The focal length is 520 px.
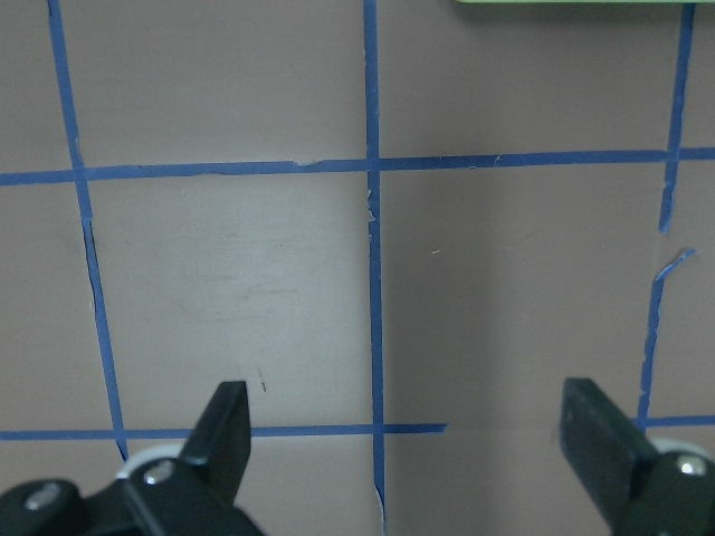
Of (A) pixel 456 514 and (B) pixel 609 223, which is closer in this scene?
(B) pixel 609 223

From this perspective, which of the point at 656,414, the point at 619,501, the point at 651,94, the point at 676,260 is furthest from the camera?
the point at 656,414

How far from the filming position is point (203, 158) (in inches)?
16.35

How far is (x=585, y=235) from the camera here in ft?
1.408

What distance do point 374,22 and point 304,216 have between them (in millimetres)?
156

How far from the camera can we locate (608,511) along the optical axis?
0.113 meters

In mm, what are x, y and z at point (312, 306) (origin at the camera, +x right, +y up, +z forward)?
(-46, -34, 445)

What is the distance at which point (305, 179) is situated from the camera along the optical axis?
419 mm

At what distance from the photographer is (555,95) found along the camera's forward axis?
1.320 feet

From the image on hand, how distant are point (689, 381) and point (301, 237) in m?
0.364

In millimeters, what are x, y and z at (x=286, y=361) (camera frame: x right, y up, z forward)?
(-70, -83, 458)

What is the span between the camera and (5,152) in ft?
1.364

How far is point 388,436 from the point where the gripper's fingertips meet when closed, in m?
0.337

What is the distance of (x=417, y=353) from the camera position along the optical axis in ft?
1.495

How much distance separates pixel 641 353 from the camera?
0.455 meters

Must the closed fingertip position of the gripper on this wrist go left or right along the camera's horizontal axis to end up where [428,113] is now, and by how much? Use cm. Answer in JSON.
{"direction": "right", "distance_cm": 3.7}

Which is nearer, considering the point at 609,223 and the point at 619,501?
the point at 619,501

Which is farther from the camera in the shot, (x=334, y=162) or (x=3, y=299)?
(x=3, y=299)

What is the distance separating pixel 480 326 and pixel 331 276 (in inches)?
5.34

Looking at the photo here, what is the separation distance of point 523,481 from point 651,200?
0.905 feet

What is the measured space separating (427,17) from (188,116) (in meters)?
0.198

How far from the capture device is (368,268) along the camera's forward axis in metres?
0.437

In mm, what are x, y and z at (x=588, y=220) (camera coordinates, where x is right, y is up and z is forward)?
(181, 37, 426)

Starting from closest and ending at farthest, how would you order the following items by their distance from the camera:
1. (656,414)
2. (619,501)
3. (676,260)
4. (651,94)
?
(619,501) < (651,94) < (676,260) < (656,414)

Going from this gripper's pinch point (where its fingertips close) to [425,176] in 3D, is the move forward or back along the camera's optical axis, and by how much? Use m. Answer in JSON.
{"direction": "forward", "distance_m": 0.259}

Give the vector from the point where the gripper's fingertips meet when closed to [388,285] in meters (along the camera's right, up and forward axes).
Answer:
(0.007, 0.023, 0.281)

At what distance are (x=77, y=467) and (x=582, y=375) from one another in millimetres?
470
